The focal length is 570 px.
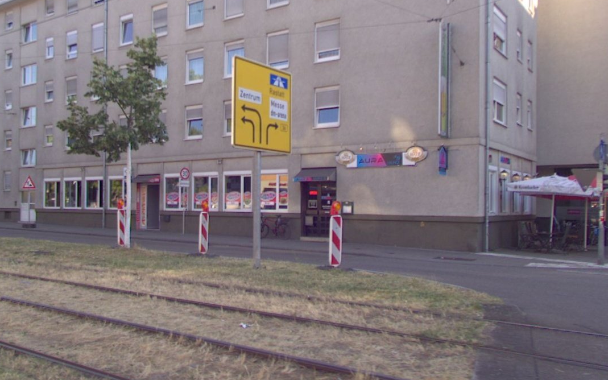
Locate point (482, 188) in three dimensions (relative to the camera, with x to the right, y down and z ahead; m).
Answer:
(6.23, -0.06, 20.91)

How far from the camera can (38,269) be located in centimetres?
1216

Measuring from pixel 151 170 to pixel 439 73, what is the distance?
1572 cm

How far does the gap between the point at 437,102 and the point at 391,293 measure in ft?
44.0

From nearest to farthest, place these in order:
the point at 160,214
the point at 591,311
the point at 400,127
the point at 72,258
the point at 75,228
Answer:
the point at 591,311, the point at 72,258, the point at 400,127, the point at 160,214, the point at 75,228

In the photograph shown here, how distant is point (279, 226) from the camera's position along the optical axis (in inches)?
965

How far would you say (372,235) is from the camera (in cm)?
2262

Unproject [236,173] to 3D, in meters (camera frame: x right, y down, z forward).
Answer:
(-3.16, -0.74, 26.26)

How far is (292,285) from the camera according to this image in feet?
32.5

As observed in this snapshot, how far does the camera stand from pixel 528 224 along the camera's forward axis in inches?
1010

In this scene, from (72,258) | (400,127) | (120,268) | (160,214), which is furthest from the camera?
(160,214)

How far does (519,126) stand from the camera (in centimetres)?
2580

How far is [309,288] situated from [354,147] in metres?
13.8

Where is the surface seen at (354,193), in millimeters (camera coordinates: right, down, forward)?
(1962, 118, 23046)

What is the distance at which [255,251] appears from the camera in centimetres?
2101

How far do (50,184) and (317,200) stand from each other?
62.7 feet

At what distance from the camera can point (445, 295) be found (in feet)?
30.3

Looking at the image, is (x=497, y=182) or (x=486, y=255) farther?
(x=497, y=182)

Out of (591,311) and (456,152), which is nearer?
(591,311)

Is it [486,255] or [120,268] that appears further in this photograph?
[486,255]

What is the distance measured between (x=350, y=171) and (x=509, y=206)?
274 inches

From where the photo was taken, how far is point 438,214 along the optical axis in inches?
838

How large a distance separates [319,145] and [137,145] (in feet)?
31.3
